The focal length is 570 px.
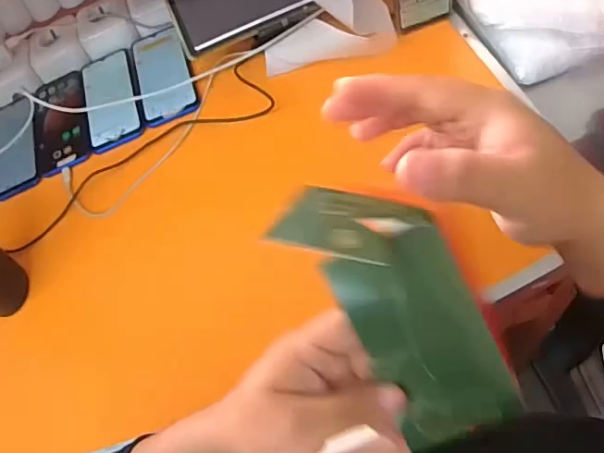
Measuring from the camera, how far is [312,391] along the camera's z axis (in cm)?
25.9

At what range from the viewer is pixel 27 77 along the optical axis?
0.75 m

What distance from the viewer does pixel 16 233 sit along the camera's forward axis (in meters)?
0.64

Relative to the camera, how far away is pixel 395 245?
237 mm

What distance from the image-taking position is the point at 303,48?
67.5 centimetres

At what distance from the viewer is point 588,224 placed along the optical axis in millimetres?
228
